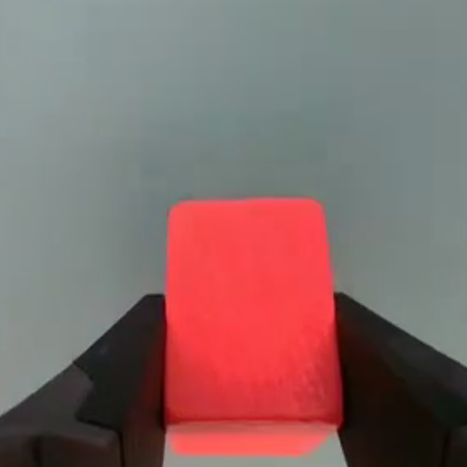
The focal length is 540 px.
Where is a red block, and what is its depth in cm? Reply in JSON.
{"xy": [247, 316], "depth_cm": 9.5}
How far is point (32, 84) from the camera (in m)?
0.114
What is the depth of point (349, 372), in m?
0.087
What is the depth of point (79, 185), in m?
0.121
